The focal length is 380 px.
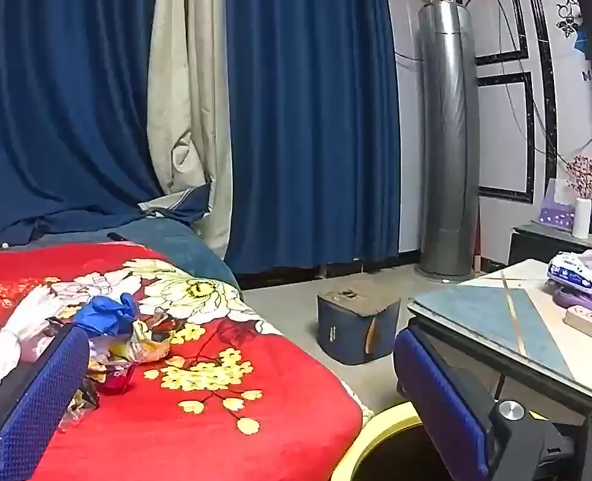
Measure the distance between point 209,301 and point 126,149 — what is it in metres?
1.466

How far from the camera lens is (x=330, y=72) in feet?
6.715

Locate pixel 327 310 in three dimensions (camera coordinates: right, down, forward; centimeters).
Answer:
(12.6, 27.2, 144.3)

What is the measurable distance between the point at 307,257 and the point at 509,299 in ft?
4.751

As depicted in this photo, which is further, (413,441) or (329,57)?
(329,57)

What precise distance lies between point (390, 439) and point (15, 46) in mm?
2068

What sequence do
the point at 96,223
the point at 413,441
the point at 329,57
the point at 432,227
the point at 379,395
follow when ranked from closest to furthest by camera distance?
the point at 413,441 → the point at 379,395 → the point at 96,223 → the point at 329,57 → the point at 432,227

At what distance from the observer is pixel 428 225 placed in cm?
240.0

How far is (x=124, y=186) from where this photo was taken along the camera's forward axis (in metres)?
1.699

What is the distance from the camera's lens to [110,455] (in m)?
0.204

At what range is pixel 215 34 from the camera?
167.8cm

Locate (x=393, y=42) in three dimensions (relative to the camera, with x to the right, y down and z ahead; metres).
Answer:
(0.701, -1.312, 2.233)

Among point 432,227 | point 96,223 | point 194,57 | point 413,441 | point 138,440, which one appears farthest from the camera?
point 432,227

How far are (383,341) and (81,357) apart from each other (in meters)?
1.425

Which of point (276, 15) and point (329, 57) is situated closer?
point (276, 15)

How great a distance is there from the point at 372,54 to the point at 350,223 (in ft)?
3.484

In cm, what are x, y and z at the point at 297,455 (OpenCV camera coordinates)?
(0.6, 16.1, 24.9)

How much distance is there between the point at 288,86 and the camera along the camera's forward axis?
1.960 metres

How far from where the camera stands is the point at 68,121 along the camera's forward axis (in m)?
1.506

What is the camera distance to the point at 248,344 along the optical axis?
1.250 ft

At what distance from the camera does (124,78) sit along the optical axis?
5.170ft

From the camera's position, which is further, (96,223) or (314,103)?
(314,103)

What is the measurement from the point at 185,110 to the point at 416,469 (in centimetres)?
172.9
